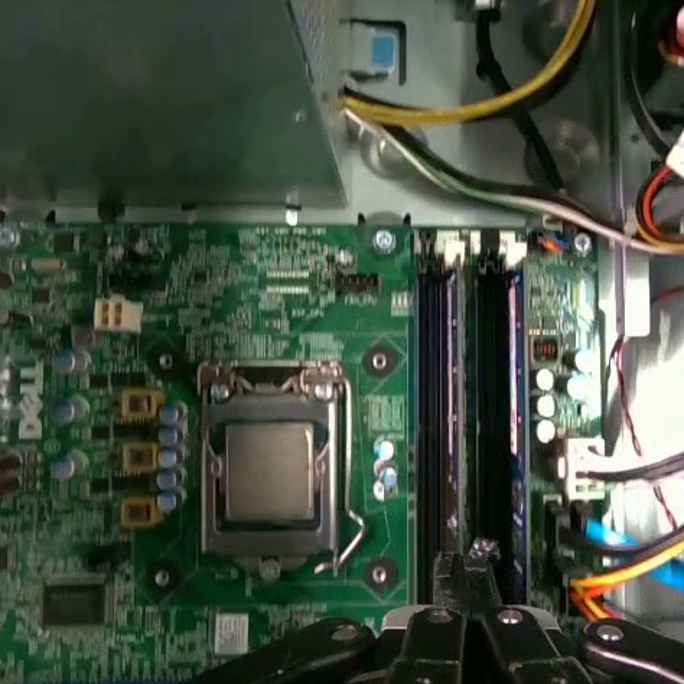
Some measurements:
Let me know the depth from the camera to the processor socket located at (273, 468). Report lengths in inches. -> Roughly 8 in.
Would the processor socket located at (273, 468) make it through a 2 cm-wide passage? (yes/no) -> No.
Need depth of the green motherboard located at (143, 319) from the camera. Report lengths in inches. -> Roughly 8 in.
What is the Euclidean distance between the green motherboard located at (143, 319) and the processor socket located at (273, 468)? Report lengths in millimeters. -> Roughly 70 mm.
